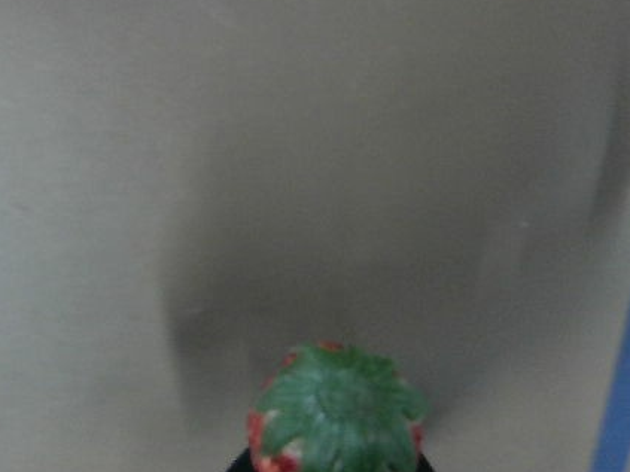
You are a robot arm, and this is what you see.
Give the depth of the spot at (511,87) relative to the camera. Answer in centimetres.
The depth is 14.1 centimetres.
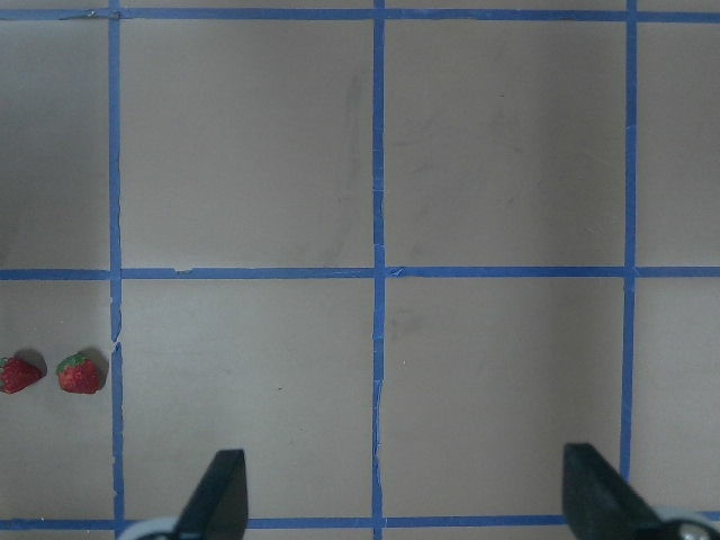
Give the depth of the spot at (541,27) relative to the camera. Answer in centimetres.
The depth is 48.4 centimetres.
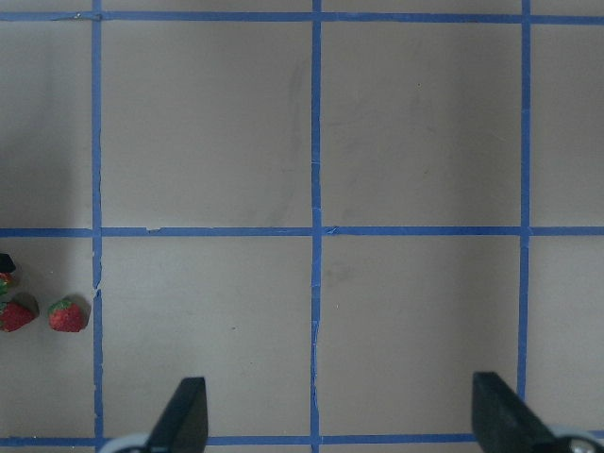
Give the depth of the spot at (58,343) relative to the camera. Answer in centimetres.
The depth is 49.0 centimetres.
